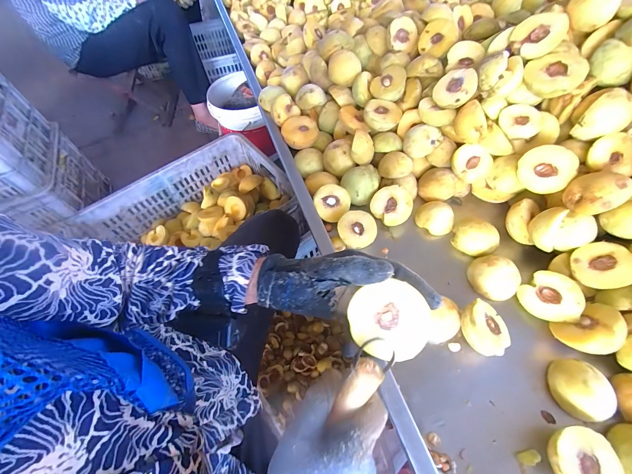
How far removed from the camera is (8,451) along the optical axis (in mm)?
165

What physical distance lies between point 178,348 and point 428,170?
503 mm

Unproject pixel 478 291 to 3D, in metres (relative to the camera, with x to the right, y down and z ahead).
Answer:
(0.240, 0.080, 0.421)

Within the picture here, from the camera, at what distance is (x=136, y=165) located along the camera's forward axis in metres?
1.367

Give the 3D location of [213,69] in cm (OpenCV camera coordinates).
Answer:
(-44.4, -72.6, 123.4)

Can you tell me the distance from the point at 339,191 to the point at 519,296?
31.3 centimetres

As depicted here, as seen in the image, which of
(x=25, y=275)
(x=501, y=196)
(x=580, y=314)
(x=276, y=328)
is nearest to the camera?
(x=25, y=275)

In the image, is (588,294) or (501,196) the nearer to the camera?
(588,294)

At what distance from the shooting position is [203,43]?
4.751 ft

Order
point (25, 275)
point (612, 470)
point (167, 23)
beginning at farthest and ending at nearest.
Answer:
point (167, 23)
point (612, 470)
point (25, 275)

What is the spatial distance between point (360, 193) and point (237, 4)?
1003 millimetres

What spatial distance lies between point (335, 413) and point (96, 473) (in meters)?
0.181

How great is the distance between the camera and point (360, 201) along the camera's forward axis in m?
0.509

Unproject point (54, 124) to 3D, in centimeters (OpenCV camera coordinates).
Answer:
(-88.3, -37.9, 96.0)

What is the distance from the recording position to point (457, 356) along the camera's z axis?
381 millimetres

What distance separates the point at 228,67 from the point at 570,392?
1.429 metres

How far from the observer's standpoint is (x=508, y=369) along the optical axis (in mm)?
369

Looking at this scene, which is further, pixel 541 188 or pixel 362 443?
pixel 541 188

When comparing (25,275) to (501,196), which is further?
(501,196)

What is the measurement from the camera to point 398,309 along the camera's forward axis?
0.242 metres

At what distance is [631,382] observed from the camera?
1.106 feet

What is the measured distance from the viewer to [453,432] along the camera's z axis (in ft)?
1.110

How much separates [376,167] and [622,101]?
0.342m
